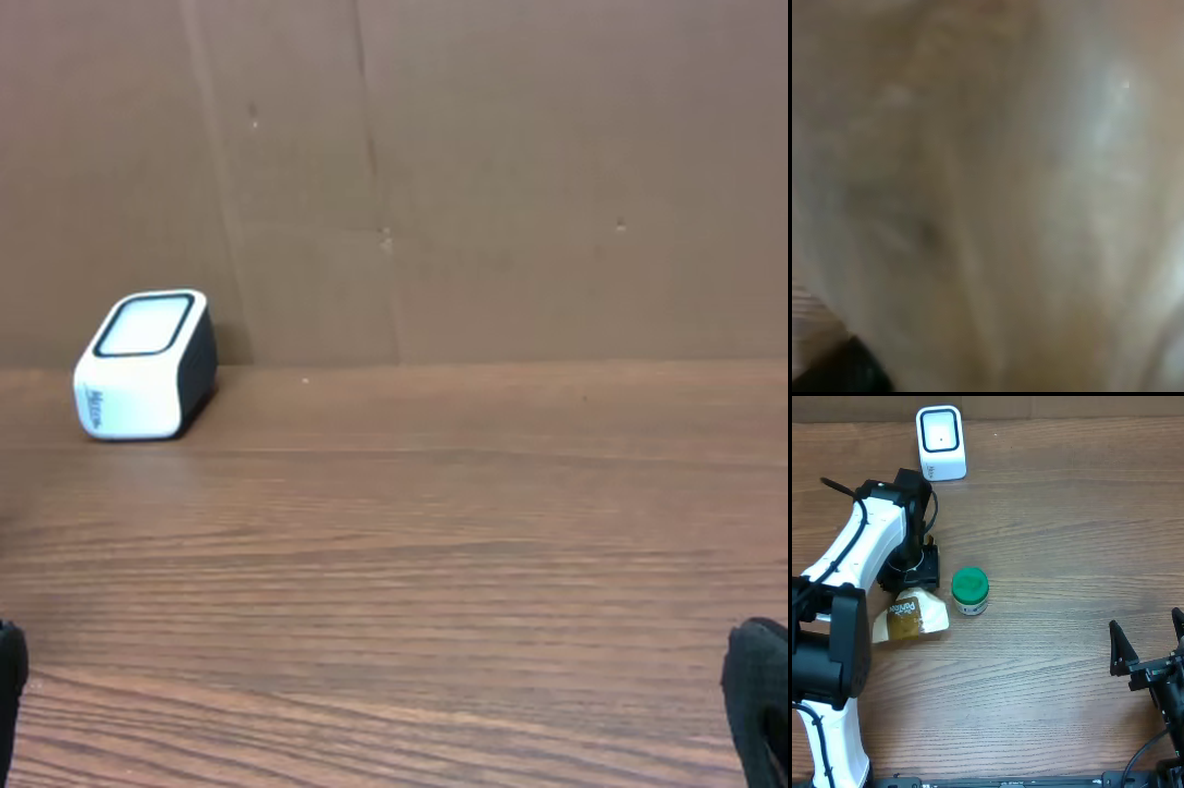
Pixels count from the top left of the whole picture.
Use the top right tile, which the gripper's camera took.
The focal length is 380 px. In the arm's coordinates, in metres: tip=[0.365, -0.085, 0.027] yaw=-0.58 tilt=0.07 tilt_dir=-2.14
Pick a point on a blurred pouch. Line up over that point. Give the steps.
Blurred pouch: at (998, 205)
Where the gripper would land: (996, 275)
Offset right in the picture: about 0.001 m
Offset up in the picture: about 0.019 m
Picture right, in the arm's axes = (cos(yaw), sin(yaw)) = (cos(-0.58), sin(-0.58)) = (0.836, -0.548)
Picture up, in the arm's axes = (-sin(yaw), cos(yaw)) = (0.548, 0.836)
Move = offset right * picture right + offset up * picture up = 0.001 * (0.836, -0.548) + 0.019 * (0.548, 0.836) = (0.011, 0.015) m
Goal = tip + move = (0.365, -0.085) + (0.011, 0.015) = (0.376, -0.070) m
Distance to move = sqrt(0.011^2 + 0.015^2) = 0.019 m
Lined up already (within 0.02 m)? 0.019 < 0.02, so yes
